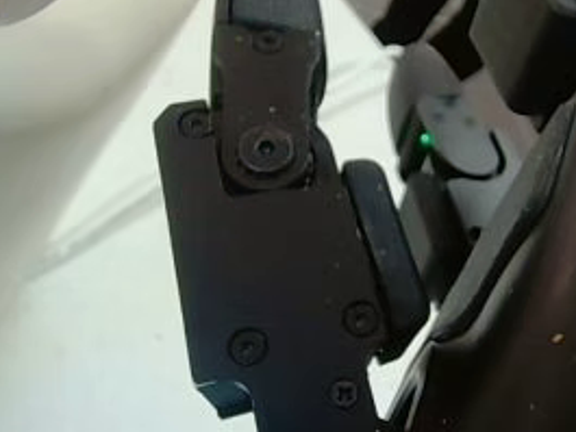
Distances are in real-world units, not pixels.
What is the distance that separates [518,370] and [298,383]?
26 mm

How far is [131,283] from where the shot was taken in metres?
0.299

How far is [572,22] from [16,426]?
229 mm

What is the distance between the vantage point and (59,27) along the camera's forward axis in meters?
0.130

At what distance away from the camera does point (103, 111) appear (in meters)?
0.144

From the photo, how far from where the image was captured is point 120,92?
0.470 ft

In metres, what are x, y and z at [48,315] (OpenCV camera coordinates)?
(-0.090, 0.039, 0.272)

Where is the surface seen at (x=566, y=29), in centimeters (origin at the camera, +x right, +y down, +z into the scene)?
(4.0, -2.7, 8.9)

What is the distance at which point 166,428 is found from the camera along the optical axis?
0.273 m

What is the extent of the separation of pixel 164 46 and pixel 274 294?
3.76 inches

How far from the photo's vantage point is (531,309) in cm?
5.8

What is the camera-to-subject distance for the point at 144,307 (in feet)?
0.973

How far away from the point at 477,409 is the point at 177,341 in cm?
25.2

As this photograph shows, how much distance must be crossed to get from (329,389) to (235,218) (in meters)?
0.023

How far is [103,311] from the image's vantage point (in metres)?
0.285

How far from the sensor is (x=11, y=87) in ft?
0.400

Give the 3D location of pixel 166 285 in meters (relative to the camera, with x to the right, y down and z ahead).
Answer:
(-0.054, 0.031, 0.309)
